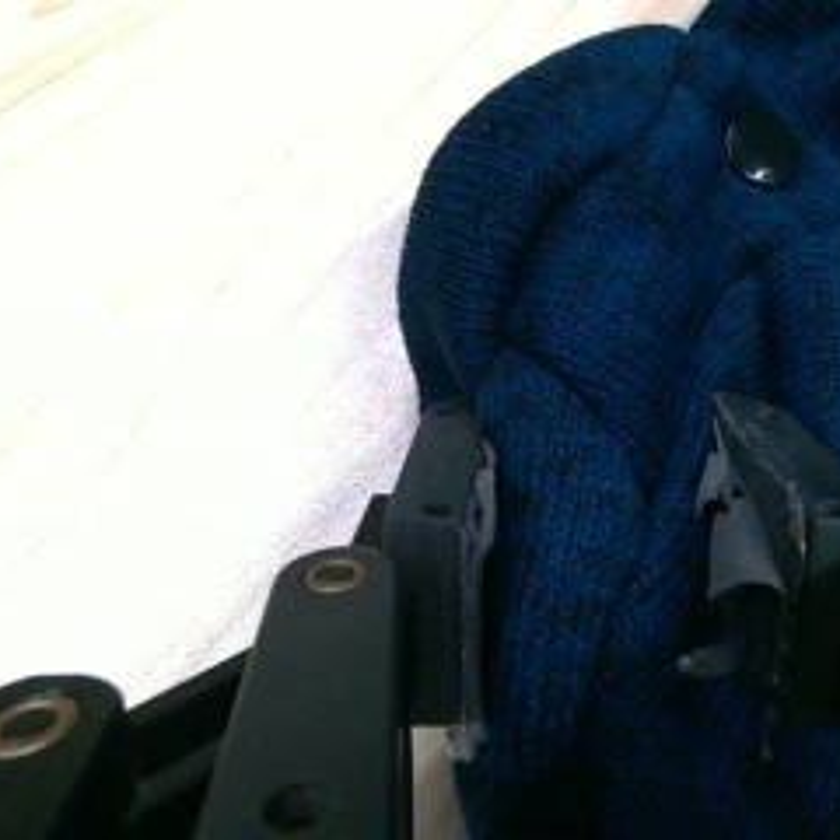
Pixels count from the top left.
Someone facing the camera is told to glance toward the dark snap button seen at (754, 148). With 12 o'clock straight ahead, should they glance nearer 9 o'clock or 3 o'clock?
9 o'clock
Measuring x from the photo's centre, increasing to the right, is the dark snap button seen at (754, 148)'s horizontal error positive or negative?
positive
